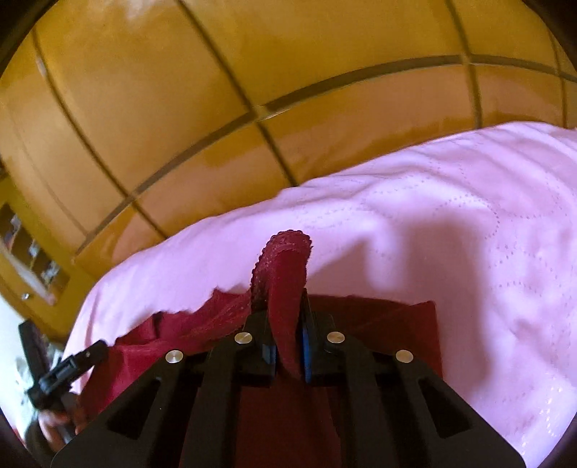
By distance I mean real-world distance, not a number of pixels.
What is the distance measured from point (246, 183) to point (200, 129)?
0.130m

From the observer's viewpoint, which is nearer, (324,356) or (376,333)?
(324,356)

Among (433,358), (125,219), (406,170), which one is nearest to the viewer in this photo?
(433,358)

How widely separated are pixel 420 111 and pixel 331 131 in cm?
15.2

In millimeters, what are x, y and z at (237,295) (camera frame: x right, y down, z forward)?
(-51, 53, 210)

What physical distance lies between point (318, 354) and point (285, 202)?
252 millimetres

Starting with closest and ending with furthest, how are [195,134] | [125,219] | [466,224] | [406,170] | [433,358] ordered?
1. [433,358]
2. [466,224]
3. [406,170]
4. [195,134]
5. [125,219]

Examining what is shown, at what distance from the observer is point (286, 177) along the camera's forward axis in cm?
37.8

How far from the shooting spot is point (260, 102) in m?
0.281

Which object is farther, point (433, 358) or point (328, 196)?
point (328, 196)

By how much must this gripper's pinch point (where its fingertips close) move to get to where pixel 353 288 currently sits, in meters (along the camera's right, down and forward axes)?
(0.053, 0.003, 0.049)

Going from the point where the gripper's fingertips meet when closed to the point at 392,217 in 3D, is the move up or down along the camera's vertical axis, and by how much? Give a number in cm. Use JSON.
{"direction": "up", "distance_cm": 6.0}

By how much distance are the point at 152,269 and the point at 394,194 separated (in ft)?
1.441

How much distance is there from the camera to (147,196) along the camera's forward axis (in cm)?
42.6

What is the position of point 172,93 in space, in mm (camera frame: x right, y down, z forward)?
(-187, -240, 264)

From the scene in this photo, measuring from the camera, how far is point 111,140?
31.7 cm

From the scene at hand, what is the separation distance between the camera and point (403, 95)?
0.803ft

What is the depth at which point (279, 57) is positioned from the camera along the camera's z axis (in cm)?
22.7

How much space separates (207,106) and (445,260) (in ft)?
1.210

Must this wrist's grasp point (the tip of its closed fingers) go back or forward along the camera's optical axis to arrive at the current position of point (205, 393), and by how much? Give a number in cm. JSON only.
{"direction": "back", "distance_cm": 7.9}

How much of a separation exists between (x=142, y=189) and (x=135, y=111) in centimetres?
18.5

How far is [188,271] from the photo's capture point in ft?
1.013

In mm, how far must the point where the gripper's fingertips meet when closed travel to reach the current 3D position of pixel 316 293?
70

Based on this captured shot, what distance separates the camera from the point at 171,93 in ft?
0.864

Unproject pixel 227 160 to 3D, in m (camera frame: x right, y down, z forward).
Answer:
(-0.106, -0.141, 0.359)

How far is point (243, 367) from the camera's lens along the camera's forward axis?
67mm

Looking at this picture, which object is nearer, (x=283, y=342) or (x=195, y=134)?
(x=283, y=342)
